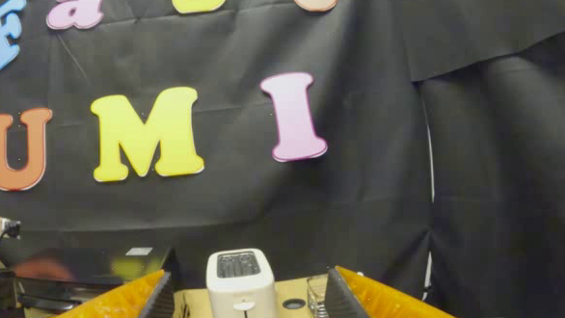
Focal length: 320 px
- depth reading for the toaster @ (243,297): 501 mm
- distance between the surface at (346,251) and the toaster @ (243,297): 544 mm
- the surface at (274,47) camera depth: 947 mm
